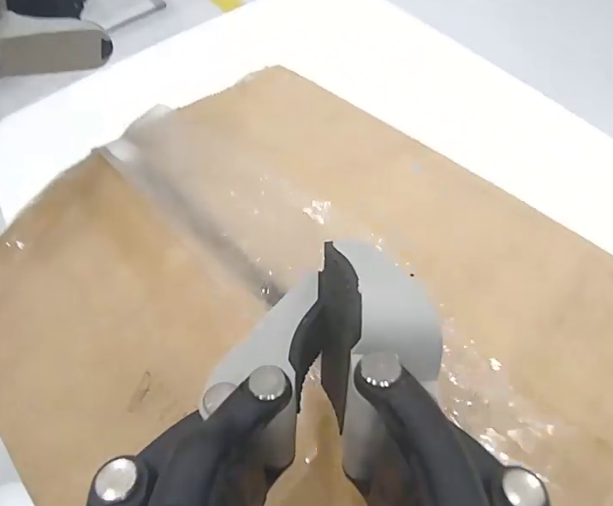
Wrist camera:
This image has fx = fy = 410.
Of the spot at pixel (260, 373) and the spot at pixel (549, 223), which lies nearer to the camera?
the spot at pixel (260, 373)
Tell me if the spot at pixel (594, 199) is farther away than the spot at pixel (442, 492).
yes
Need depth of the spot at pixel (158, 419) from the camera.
approximately 15.6 centimeters
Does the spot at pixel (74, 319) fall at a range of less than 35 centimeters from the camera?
yes
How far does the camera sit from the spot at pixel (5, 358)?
approximately 18.4 centimeters
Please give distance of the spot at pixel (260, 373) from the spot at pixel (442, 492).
approximately 4.2 centimeters
